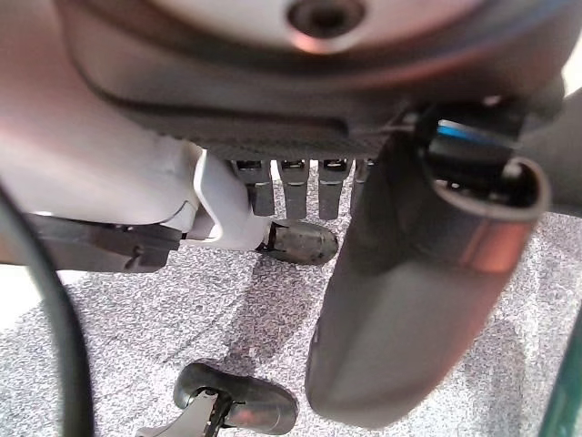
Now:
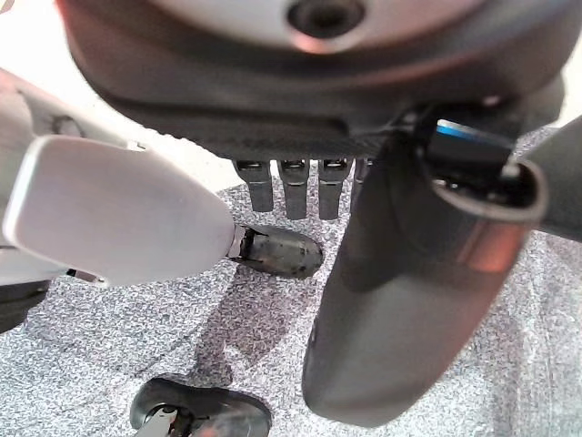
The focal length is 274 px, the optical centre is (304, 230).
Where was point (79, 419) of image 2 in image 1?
[123, 406]
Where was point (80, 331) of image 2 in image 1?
[122, 325]
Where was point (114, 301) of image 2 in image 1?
[152, 296]
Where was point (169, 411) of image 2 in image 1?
[211, 394]
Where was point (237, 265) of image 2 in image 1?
[261, 257]
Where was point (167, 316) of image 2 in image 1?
[200, 307]
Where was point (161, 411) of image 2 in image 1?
[204, 392]
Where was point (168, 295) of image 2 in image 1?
[200, 288]
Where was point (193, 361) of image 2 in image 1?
[225, 347]
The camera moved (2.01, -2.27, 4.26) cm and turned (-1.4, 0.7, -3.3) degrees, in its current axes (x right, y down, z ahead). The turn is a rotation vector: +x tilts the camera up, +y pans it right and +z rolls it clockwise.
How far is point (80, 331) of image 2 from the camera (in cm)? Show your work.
Same point in image 1: (122, 325)
Lens distortion: small
Without the rotation = (122, 325) rotated by (1.4, -0.7, 3.3) degrees = (114, 308)
Parallax in x = 114 - 80 = 34 px
Pixels from centre = 114 - 304 = -190 px
Depth = (focal length * move right - pixels from centre * move ahead) / parallax = (274 * 2.01 - (-190) * 4.26) / 34 = (550.74 - (-809.4)) / 34 = 1360.14 / 34 = 40.0 cm
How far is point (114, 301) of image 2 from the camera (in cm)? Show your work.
Same point in image 1: (152, 296)
Lens distortion: small
Without the rotation = (152, 296) rotated by (1.4, -0.7, 3.3) degrees = (145, 280)
Parallax in x = 145 - 114 = 31 px
Pixels from centre = 145 - 304 = -159 px
Depth = (focal length * move right - pixels from centre * move ahead) / parallax = (274 * 2.01 - (-159) * 4.26) / 31 = (550.74 - (-677.34)) / 31 = 1228.08 / 31 = 39.6 cm
